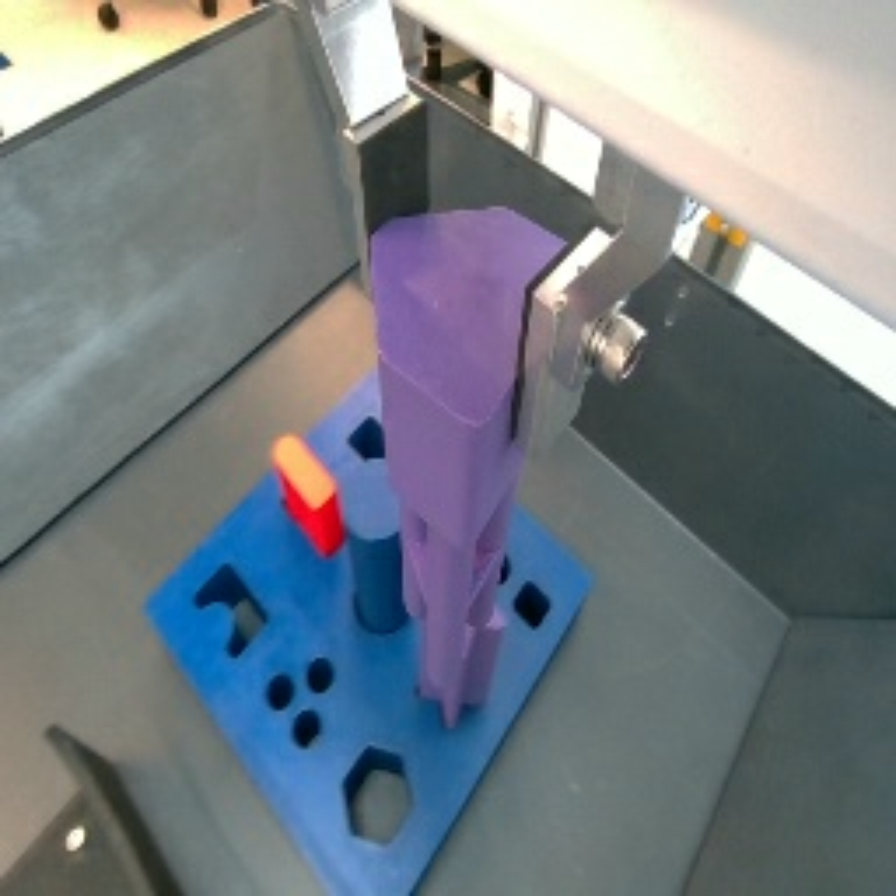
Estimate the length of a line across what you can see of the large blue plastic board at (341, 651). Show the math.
Physical size ~ 23.8 cm
Opposite edges: (189, 561), (499, 744)
Size in pixels = sqrt((499 - 189)**2 + (744 - 561)**2) = 360 px
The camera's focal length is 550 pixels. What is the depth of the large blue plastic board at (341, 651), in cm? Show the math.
Distance = focal length * physical size / size in pixels = 550 * 23.8 / 360 = 36.4 cm
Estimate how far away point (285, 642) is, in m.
0.371
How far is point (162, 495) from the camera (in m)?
0.475
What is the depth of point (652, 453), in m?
0.474
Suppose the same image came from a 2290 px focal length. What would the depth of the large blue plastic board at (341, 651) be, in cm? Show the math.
Distance = focal length * physical size / size in pixels = 2290 * 23.8 / 360 = 151.4 cm
